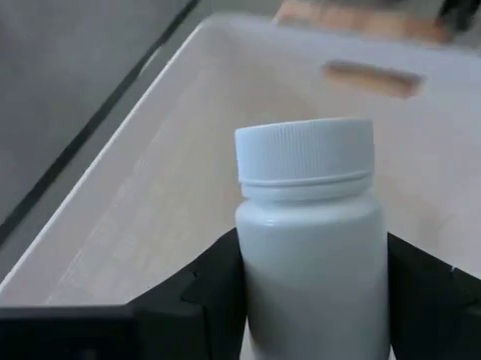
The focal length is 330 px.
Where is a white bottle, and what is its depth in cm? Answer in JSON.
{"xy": [310, 254], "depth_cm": 7.5}
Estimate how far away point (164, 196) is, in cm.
26.8
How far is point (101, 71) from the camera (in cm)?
178.2
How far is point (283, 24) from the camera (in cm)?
28.7
